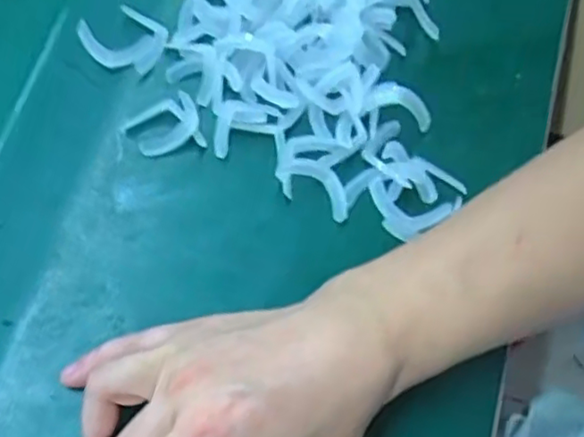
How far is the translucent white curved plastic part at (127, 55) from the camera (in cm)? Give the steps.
Edge pixels: (76, 32), (169, 32)
Real span ≈ 5.6 cm
Span in the image = 169 - 76 = 93 px
Focal length ≈ 640 px
Distance from the camera = focal length · real span / span in the image = 640 · 5.6 / 93 = 38.5 cm
